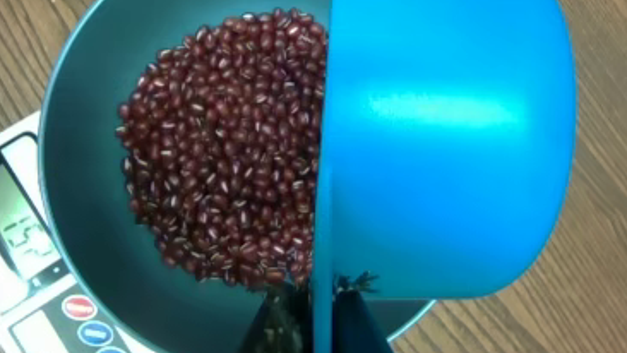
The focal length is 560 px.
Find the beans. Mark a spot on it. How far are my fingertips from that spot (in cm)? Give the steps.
Where the fingertips would meet: pixel (326, 313), depth ≈ 9.5 cm
Beans: pixel (232, 163), depth ≈ 23.9 cm
Ahead = object depth - fingertip depth = 23.9 - 9.5 = 14.4 cm
Right of the fingertips ≈ -4.1 cm
Down from the fingertips ≈ -1.1 cm
Distance = √(ahead² + right² + down²) = √(14.4² + (-4.1)² + (-1.1)²) = 15.0 cm
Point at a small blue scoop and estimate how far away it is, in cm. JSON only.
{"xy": [444, 129], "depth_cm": 10.1}
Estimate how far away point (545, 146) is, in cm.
10.4
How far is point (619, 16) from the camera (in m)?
0.366
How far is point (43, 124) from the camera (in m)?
0.187
